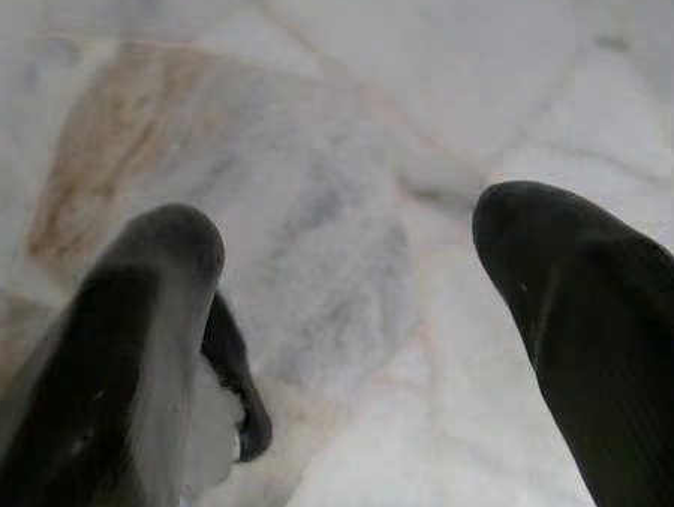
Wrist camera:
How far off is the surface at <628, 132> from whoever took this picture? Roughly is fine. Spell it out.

Sixty-six centimetres.

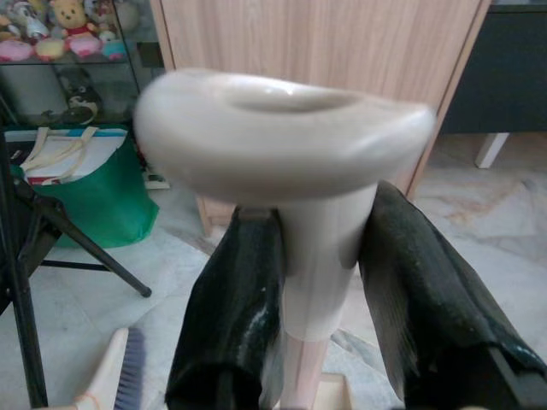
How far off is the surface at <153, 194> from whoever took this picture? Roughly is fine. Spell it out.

One hundred fourteen centimetres.

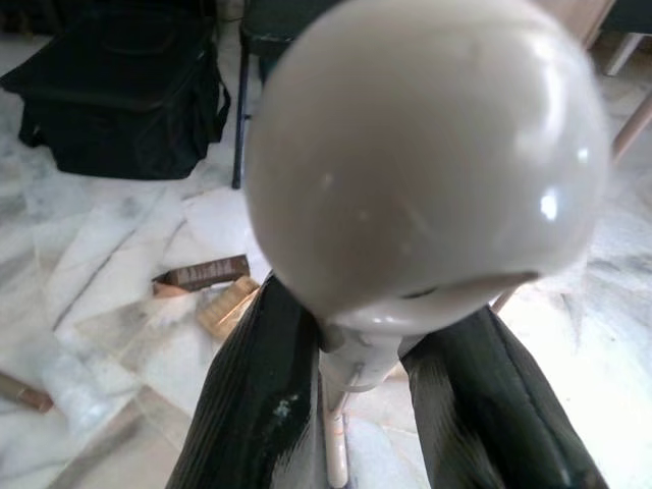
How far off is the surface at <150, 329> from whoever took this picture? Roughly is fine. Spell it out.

Eighty-six centimetres.

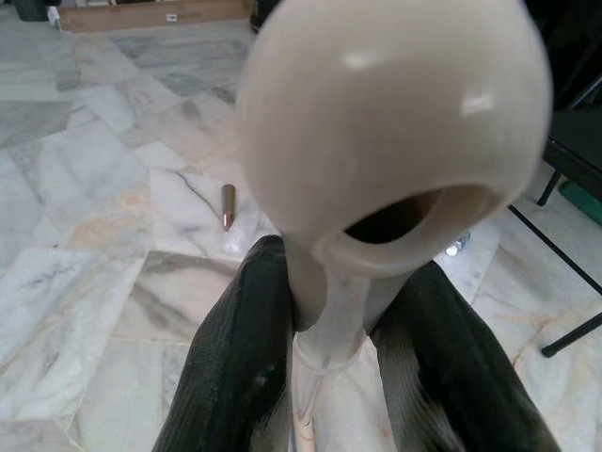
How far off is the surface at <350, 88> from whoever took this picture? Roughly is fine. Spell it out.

Five centimetres.

